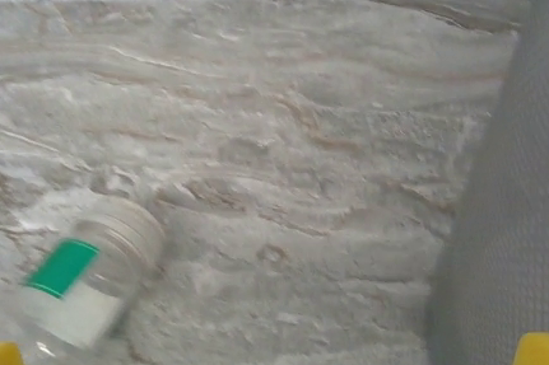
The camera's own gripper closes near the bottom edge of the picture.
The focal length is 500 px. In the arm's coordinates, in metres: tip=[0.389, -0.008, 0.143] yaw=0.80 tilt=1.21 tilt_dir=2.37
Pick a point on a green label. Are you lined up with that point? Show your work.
Green label: pixel (65, 265)
Where the gripper would land if it went straight down: below the picture
Error right in the picture ~ -0.082 m
Error up in the picture ~ 0.075 m
Picture right, in the arm's axes = (cos(yaw), sin(yaw)) = (cos(0.80), sin(0.80)) = (0.697, 0.717)
Picture up, in the arm's axes = (-sin(yaw), cos(yaw)) = (-0.717, 0.697)
Move = error right * picture right + error up * picture up = -0.082 * (0.697, 0.717) + 0.075 * (-0.717, 0.697) = (-0.111, -0.007) m
Target = tip + move = (0.389, -0.008) + (-0.111, -0.007) = (0.278, -0.015) m
Length of the move = sqrt((-0.111)**2 + (-0.007)**2) = 0.111 m
Lined up (within 0.02 m)? 0.111 >= 0.02, so no
